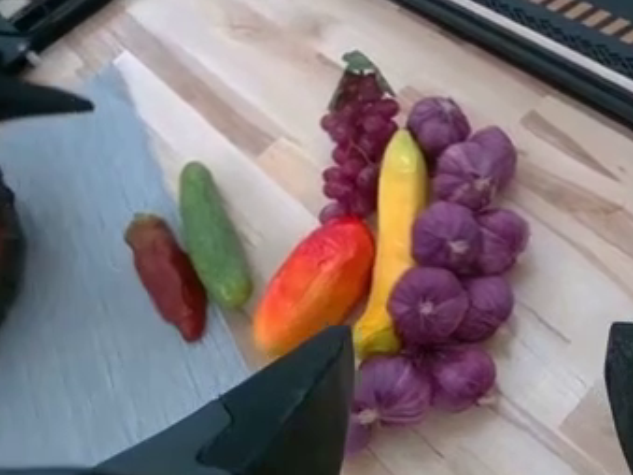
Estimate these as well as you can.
[request] From this vantage point, how far off is the spot at pixel (176, 442)?
(a) 12.1 cm
(b) 6.7 cm
(c) 39.7 cm
(d) 21.9 cm
[reply] (b) 6.7 cm
[request] Is the spot at pixel (331, 416) set back farther from the camera than the spot at pixel (45, 343)?
(a) Yes
(b) No
[reply] (b) No
[request] The spot at pixel (40, 90) or the spot at pixel (230, 358), farther from camera?
(a) the spot at pixel (40, 90)
(b) the spot at pixel (230, 358)
[reply] (b) the spot at pixel (230, 358)
[request] How far is the spot at pixel (146, 380) from where the picture was taken?
(a) 70.3 cm
(b) 49.8 cm
(c) 35.3 cm
[reply] (b) 49.8 cm
